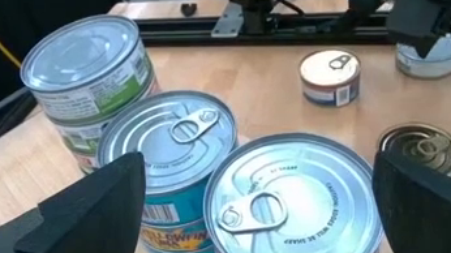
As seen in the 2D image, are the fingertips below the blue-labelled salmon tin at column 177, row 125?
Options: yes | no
yes
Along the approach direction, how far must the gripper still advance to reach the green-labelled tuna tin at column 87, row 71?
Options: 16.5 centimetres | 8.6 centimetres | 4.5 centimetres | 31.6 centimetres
16.5 centimetres
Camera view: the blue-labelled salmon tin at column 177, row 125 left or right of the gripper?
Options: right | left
left
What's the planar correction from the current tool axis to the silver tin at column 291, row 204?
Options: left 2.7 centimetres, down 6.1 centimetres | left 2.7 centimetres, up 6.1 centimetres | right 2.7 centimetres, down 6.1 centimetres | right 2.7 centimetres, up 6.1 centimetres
right 2.7 centimetres, down 6.1 centimetres
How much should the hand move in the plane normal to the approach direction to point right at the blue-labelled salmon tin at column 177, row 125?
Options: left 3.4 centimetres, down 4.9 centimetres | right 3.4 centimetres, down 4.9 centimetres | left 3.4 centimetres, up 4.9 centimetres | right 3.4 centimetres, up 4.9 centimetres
left 3.4 centimetres, down 4.9 centimetres
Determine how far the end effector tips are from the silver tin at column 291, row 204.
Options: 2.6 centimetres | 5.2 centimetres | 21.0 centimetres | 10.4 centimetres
10.4 centimetres
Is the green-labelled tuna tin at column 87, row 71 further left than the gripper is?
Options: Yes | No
Yes
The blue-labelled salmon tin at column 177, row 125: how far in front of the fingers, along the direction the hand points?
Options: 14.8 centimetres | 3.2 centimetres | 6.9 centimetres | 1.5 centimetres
14.8 centimetres
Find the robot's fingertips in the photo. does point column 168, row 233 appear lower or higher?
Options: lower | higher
lower
